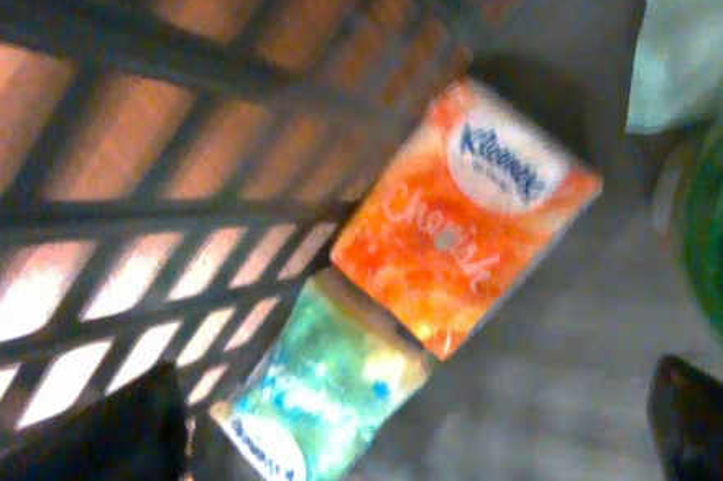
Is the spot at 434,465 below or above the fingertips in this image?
below

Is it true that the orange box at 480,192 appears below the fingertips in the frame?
no

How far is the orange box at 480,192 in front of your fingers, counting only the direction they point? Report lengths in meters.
0.077m

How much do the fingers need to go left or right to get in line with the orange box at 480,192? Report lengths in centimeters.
right by 1.8cm

